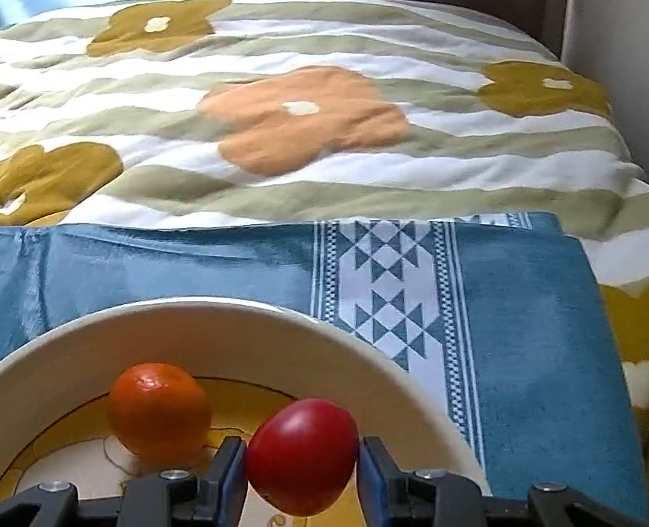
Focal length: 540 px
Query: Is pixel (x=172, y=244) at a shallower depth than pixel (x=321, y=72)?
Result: Yes
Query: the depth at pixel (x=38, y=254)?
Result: 28 cm
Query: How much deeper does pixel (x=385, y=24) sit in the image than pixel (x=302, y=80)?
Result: 16 cm
